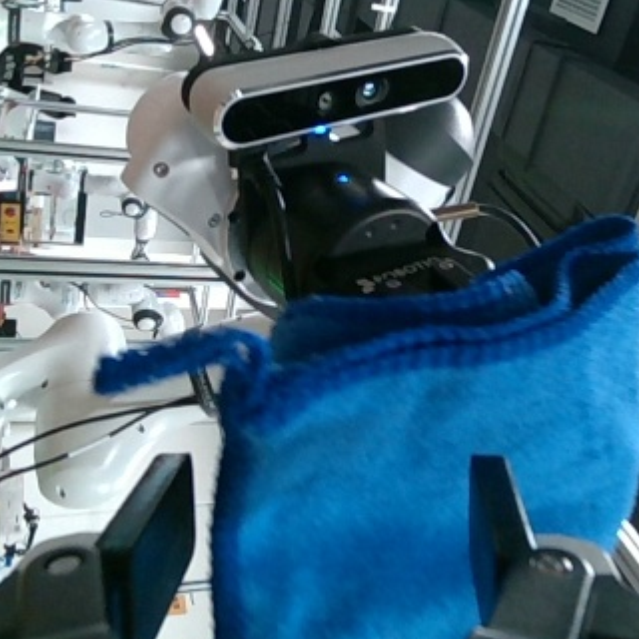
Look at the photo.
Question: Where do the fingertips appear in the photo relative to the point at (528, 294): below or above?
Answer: Below

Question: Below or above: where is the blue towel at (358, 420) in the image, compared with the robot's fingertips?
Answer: Above

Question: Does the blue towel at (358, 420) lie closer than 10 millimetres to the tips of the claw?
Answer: No

